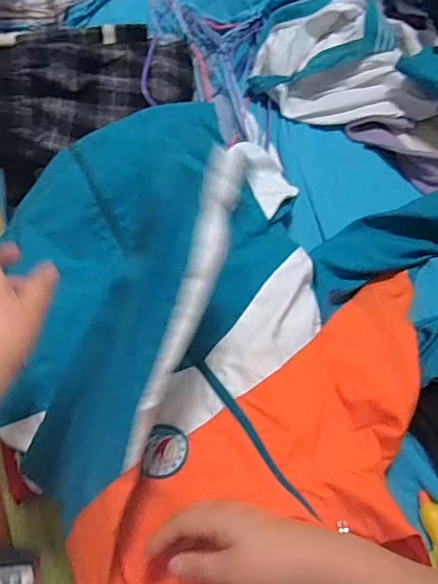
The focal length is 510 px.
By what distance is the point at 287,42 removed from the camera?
33.00 inches

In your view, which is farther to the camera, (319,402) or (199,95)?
(199,95)

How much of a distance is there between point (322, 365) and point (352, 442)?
95 mm

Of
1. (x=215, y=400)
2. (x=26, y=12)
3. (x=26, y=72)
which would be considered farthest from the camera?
(x=26, y=12)

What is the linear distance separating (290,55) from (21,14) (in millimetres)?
435

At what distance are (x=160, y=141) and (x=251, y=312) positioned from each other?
239 mm

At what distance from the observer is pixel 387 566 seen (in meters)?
0.36

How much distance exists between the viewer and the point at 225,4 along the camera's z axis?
0.92 metres

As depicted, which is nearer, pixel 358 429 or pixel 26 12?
pixel 358 429

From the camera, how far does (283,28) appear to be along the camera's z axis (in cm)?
84.2

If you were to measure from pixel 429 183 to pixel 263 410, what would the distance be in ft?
1.54

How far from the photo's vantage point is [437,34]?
0.80 meters

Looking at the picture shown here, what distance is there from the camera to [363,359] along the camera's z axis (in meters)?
0.62

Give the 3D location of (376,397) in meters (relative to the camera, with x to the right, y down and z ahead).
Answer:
(0.177, 0.118, 0.583)

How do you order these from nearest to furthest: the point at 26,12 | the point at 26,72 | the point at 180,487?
the point at 180,487
the point at 26,72
the point at 26,12

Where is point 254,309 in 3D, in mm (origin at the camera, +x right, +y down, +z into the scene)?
(42, 21, 597)

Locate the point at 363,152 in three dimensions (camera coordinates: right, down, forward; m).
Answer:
(0.230, -0.223, 0.818)

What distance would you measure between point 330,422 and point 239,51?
69.5 cm

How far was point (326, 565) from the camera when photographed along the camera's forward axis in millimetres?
375

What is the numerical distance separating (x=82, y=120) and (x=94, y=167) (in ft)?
0.22

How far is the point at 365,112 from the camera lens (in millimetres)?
828

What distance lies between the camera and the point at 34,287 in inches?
14.11
